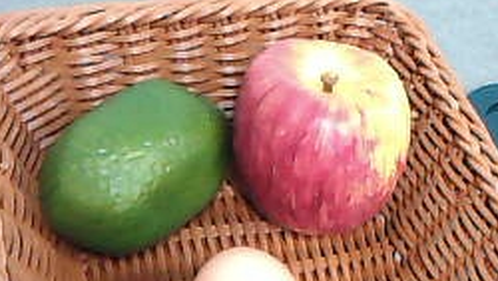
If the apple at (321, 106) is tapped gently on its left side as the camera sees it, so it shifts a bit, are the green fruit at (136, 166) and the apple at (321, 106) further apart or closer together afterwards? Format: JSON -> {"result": "further apart"}
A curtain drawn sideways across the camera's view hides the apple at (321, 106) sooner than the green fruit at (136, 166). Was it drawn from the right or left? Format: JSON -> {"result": "right"}
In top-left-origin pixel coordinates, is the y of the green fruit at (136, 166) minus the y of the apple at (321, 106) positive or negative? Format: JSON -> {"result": "positive"}
